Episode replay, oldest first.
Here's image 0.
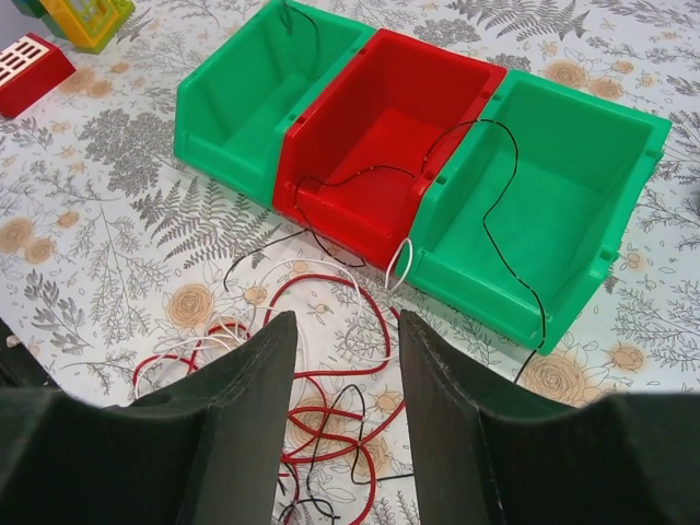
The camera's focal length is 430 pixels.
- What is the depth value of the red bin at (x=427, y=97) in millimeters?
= 393
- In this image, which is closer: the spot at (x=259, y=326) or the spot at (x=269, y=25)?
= spot at (x=259, y=326)
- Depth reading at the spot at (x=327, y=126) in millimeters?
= 358
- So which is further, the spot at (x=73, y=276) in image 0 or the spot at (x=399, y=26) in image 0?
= spot at (x=399, y=26) in image 0
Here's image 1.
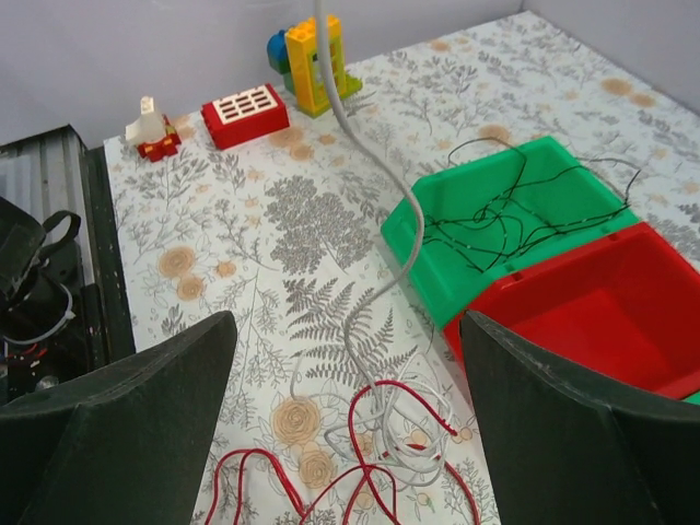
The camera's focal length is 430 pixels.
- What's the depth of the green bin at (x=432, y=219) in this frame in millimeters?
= 416
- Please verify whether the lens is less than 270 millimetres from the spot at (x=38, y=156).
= no
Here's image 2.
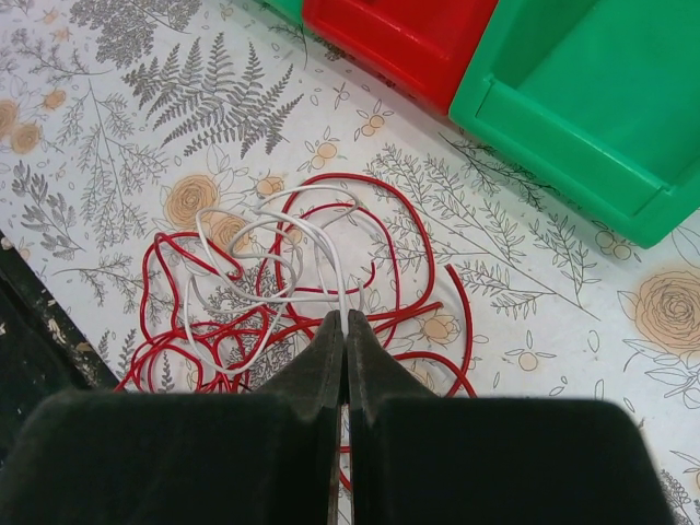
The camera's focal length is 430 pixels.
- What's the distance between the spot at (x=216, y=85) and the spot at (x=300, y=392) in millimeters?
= 295
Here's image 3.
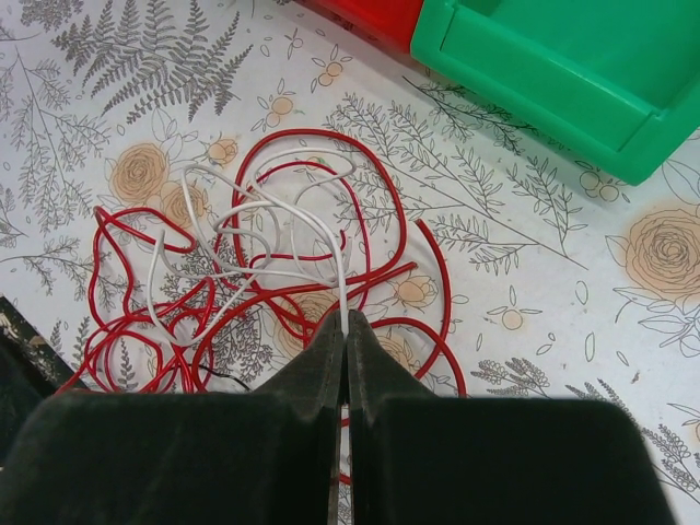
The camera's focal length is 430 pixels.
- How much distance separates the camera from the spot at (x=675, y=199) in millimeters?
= 195
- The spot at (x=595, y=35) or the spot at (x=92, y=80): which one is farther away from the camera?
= spot at (x=92, y=80)
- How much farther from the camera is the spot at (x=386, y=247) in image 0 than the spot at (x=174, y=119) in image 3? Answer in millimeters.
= 54
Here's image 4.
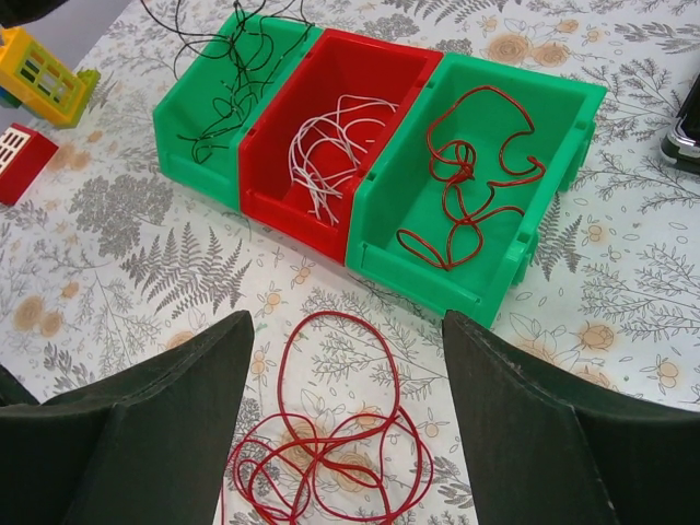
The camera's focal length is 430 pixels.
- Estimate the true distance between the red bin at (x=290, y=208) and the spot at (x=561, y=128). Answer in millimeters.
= 218
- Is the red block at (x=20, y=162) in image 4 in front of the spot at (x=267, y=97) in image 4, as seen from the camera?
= no
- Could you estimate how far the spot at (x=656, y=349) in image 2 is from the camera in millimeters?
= 207
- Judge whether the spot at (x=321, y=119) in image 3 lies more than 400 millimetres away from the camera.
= no
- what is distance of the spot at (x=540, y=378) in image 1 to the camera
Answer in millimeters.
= 88
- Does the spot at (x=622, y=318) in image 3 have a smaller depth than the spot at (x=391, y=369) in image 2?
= no
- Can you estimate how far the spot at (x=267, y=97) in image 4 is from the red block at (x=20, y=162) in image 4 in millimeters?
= 387
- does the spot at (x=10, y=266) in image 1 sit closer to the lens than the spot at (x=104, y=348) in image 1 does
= yes
